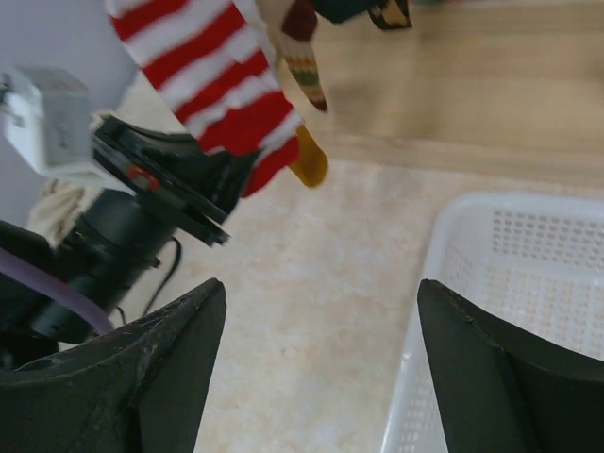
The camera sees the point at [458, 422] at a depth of 102 millimeters.
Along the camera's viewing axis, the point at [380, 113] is 593 millimeters out.
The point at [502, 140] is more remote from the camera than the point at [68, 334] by 225 millimeters.
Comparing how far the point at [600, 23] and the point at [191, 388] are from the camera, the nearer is the point at [191, 388].
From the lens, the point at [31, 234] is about 256 millimeters away.
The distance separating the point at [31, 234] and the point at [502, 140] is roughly 498 millimeters.
